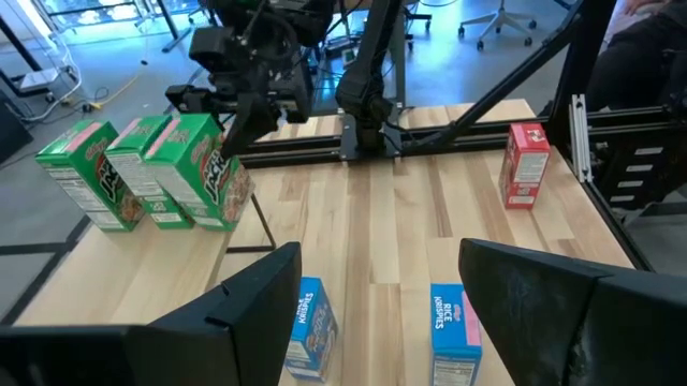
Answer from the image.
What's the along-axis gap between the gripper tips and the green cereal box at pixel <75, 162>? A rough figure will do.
approximately 0.25 meters
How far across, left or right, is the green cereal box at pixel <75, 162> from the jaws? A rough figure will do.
left by 0.30 meters
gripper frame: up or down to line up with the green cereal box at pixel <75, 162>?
down
